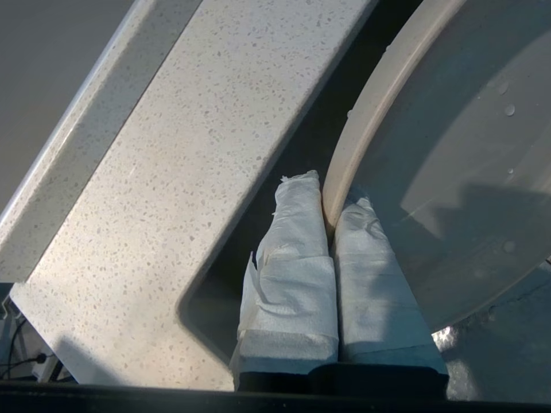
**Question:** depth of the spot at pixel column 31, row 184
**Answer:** 32.6 cm.

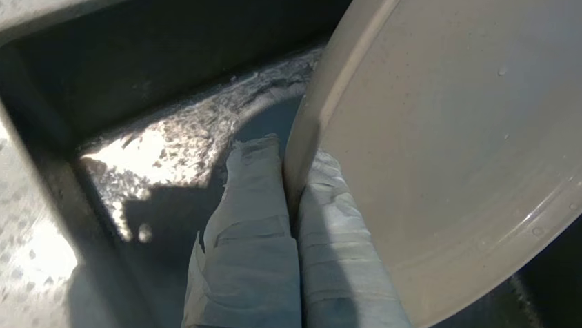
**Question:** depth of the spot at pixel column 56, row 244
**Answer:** 16.4 cm.

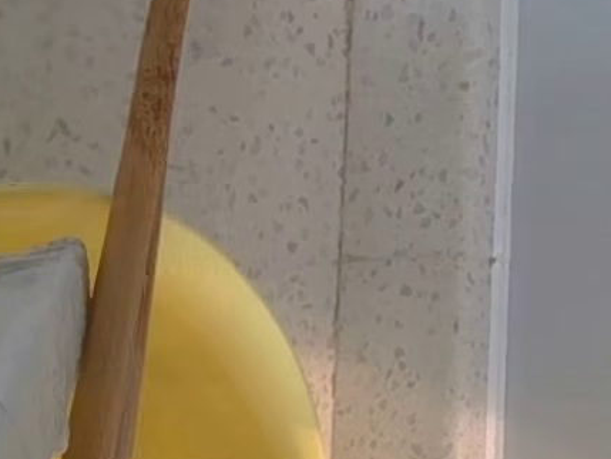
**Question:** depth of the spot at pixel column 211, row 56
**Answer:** 25.1 cm.

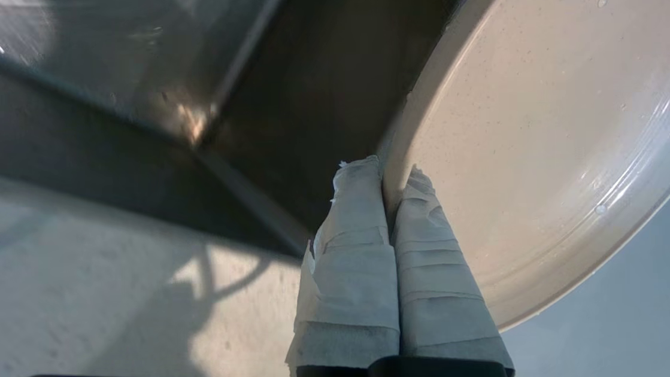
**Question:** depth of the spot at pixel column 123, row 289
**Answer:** 16.7 cm.

